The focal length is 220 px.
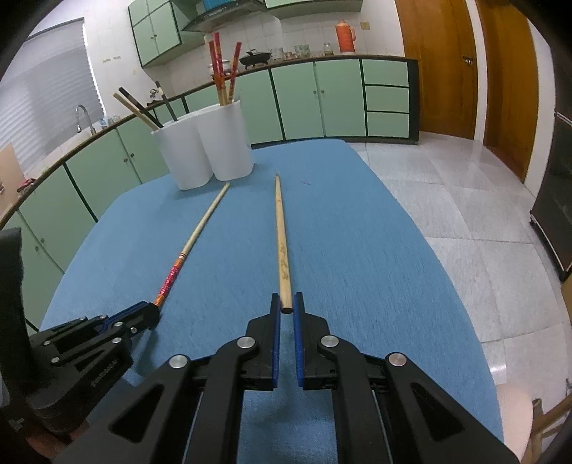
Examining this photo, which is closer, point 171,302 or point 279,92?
point 171,302

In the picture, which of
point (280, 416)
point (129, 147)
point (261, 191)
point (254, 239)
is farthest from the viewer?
point (129, 147)

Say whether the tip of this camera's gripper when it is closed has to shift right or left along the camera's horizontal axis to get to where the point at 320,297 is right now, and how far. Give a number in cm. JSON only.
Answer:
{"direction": "right", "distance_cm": 2.4}

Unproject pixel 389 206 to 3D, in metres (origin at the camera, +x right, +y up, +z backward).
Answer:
(0.112, 0.040, -0.219)

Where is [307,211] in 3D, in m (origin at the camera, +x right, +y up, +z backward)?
(0.023, 0.034, -0.235)

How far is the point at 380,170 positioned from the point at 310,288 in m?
1.33

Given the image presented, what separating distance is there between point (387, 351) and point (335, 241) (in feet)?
0.35

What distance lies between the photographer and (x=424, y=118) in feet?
5.59

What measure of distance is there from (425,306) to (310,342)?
0.11 m

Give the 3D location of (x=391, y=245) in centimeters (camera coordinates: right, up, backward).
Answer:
(9.4, -0.2, -17.9)

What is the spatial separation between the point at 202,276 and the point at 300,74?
70.42 inches

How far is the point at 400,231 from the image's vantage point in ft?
0.62

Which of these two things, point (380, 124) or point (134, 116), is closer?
point (134, 116)

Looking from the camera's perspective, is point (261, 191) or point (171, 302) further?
point (261, 191)

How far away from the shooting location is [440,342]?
0.11 m

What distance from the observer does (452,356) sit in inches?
3.88

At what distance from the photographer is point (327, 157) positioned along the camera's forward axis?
0.33 metres

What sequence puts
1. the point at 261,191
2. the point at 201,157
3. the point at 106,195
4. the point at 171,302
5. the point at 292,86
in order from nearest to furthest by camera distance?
the point at 171,302 → the point at 261,191 → the point at 201,157 → the point at 106,195 → the point at 292,86

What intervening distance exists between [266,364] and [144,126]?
1.94m

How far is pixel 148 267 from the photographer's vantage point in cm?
21.8

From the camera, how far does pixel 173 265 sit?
214 millimetres

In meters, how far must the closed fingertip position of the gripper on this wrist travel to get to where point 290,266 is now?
0.06

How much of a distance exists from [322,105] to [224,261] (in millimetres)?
1761

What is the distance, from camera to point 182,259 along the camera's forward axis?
0.21 m

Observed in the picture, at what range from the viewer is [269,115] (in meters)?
1.68

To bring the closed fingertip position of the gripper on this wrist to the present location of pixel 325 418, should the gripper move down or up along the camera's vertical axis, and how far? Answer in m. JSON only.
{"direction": "down", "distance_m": 0.063}

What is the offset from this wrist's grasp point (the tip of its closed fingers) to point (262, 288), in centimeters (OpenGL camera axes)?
(-2.0, 0.0, -4.4)
